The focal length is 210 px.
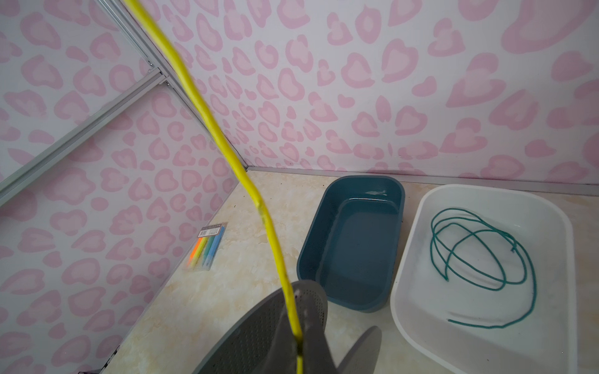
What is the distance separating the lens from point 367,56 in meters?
0.361

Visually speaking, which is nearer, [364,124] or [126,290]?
[364,124]

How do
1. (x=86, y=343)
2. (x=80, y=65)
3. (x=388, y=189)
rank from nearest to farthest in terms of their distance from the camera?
1. (x=388, y=189)
2. (x=80, y=65)
3. (x=86, y=343)

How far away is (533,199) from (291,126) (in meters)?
0.481

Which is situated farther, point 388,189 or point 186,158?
point 186,158

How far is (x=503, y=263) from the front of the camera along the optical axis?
0.308 m

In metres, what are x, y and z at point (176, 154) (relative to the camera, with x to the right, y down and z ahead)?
(-0.406, -0.107, 0.701)

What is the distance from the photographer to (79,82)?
51.8 cm

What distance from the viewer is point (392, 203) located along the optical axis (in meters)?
0.444

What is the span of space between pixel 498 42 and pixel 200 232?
2.529 feet

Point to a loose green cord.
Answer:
[433, 239]

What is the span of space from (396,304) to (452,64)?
1.111 ft

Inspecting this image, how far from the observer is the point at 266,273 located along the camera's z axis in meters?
0.491

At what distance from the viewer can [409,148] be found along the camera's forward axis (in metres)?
0.450

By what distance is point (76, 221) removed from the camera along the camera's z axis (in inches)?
21.24

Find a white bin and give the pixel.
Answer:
[408, 275]

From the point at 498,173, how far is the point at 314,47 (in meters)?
0.414

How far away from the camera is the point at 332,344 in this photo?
0.346 metres

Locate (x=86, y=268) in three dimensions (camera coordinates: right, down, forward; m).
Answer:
(-0.567, 0.201, 0.562)
